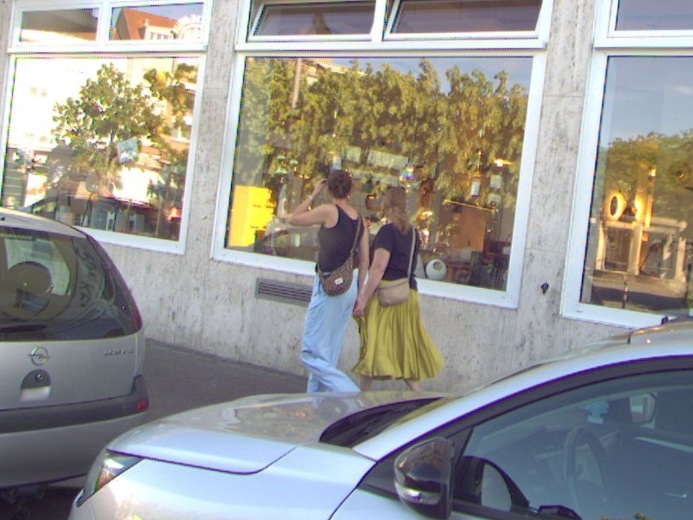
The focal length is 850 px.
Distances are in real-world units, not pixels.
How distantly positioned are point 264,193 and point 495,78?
5.33 meters

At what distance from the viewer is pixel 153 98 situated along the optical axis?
15.5m

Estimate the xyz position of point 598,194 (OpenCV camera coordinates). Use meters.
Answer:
(1.97, -0.49, 6.45)

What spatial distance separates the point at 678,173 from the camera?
11.0 meters

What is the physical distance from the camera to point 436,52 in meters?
7.02

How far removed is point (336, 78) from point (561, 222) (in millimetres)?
9635

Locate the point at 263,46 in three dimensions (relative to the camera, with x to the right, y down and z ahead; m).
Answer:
(-0.76, -1.93, 8.04)

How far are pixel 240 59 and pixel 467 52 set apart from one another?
2474 mm

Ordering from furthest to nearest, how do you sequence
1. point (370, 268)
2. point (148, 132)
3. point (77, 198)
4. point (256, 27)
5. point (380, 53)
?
1. point (148, 132)
2. point (77, 198)
3. point (256, 27)
4. point (380, 53)
5. point (370, 268)

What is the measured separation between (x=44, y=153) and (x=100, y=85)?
4.01ft

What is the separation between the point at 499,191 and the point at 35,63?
18.8 meters

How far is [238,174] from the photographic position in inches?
331

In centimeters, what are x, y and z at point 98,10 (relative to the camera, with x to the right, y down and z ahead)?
(-267, -260, 940)

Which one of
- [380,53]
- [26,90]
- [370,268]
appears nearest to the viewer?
[370,268]

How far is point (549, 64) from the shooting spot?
21.1 ft

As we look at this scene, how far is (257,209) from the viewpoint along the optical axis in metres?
8.74

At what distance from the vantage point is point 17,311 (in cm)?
372

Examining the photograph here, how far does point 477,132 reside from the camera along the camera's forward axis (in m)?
12.5

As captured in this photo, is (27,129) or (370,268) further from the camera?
(27,129)

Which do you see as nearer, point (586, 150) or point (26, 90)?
point (586, 150)

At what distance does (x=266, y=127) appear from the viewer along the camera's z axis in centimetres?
871

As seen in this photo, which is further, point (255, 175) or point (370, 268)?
point (255, 175)

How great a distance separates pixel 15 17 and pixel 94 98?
1.45 meters
